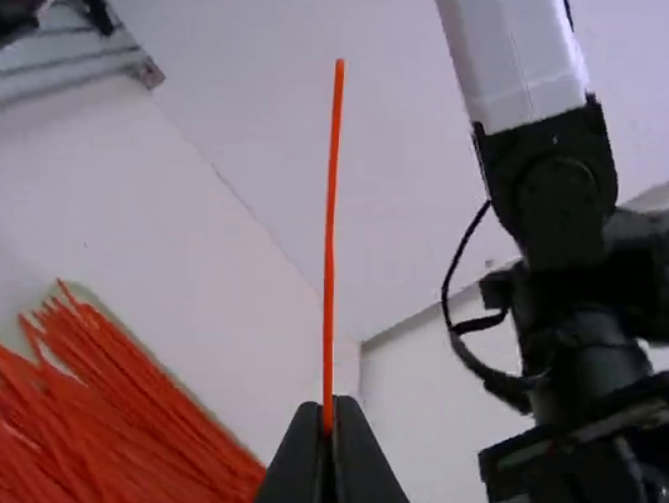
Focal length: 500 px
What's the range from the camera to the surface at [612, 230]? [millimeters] 258
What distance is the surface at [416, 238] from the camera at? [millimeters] 900
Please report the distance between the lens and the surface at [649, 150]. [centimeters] 79.9
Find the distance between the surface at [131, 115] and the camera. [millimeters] 726
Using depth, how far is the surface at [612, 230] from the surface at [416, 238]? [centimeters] 64.2
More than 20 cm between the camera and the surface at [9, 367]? yes
